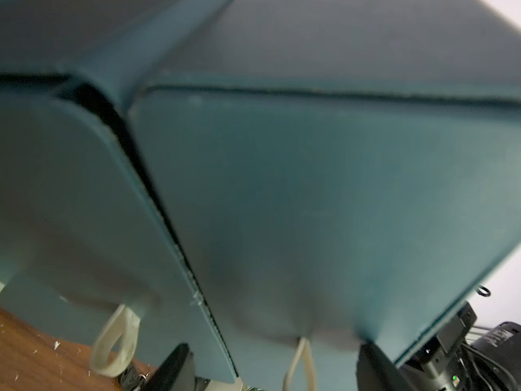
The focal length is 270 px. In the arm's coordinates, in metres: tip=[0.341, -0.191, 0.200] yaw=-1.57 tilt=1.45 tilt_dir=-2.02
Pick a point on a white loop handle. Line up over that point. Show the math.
White loop handle: at (123, 326)
Going straight down, the gripper lands at: (275, 348)
Offset right in the picture ≈ 0.001 m
Offset up in the picture ≈ -0.010 m (as if seen from straight overhead; perspective puts the point's pixel above the landing spot)
Picture right, in the arm's axes = (cos(yaw), sin(yaw)) = (cos(-1.57), sin(-1.57)) = (0.001, -1.000)
Picture up, in the arm's axes = (-sin(yaw), cos(yaw)) = (1.000, 0.001)
Move = offset right × picture right + offset up × picture up = 0.001 × (0.001, -1.000) + (-0.010) × (1.000, 0.001) = (-0.010, -0.001) m
Goal = tip + move = (0.341, -0.191) + (-0.010, -0.001) = (0.331, -0.192) m
Length of the move = √((-0.010)² + (-0.001)²) = 0.010 m
Already lined up (within 0.02 m)? 0.010 < 0.02, so yes
